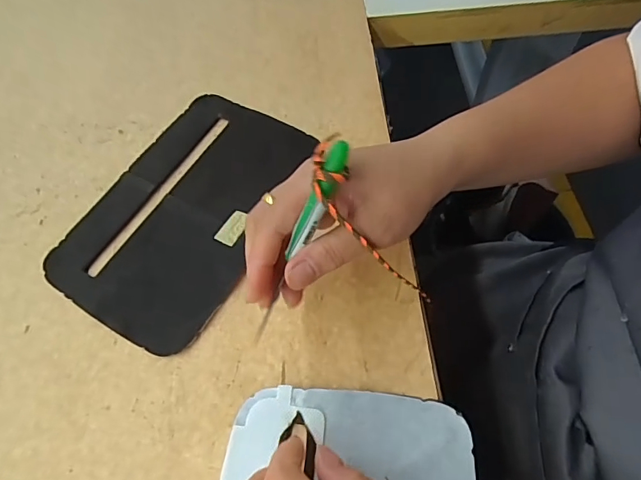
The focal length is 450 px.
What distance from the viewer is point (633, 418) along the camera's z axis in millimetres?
241

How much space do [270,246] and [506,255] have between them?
13.05 inches

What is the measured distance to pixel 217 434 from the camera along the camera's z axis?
9.88 inches

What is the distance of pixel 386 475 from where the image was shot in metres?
0.23

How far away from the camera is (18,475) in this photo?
24.7 cm

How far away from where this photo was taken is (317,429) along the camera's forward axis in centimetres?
24.4

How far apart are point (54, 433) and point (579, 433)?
316 mm

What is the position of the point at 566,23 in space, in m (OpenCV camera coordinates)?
(0.237, -0.208, 0.430)

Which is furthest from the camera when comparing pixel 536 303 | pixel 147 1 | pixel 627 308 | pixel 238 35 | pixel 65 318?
pixel 147 1

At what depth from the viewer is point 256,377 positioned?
26.6 cm

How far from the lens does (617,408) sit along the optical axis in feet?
0.82

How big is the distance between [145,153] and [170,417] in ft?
0.67

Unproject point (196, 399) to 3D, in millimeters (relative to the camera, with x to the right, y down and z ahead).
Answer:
(-73, 93, 261)

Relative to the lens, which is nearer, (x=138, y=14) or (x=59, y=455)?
(x=59, y=455)

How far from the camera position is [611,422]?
253 mm

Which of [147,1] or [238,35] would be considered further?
[147,1]

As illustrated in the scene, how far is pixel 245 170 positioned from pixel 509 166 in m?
0.19

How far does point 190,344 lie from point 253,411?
0.06 m

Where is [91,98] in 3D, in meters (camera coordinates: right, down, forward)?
(-0.198, -0.122, 0.385)

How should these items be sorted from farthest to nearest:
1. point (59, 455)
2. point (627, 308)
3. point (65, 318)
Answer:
1. point (65, 318)
2. point (59, 455)
3. point (627, 308)

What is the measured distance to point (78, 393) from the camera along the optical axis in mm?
268

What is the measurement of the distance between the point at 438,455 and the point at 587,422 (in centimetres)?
10.3

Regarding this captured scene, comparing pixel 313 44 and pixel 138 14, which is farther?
pixel 138 14
